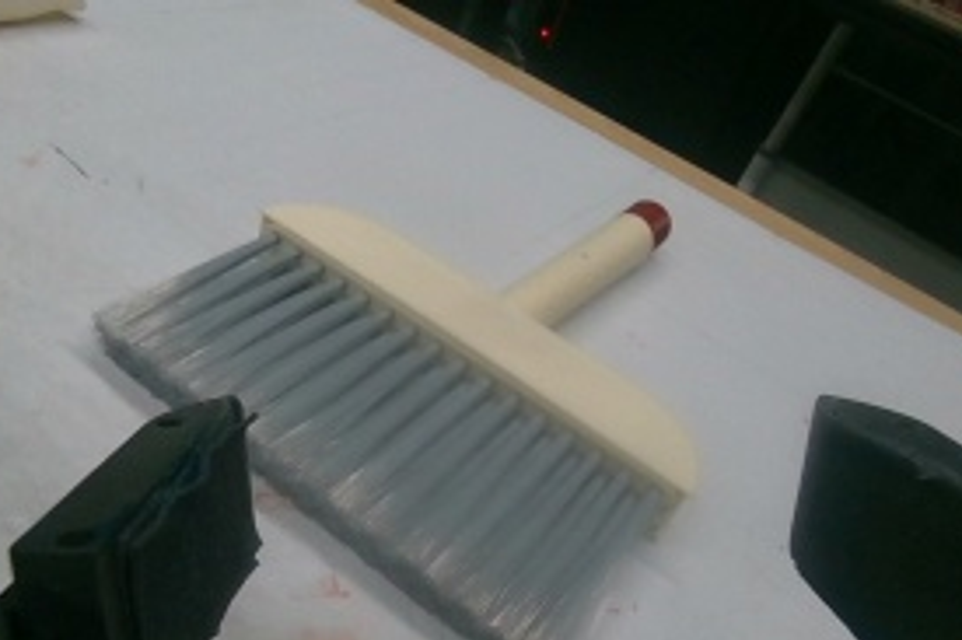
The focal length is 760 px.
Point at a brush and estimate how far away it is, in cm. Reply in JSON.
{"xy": [425, 435], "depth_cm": 20.5}
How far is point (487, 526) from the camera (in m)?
0.189
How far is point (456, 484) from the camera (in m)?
0.196
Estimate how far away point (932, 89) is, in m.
1.349
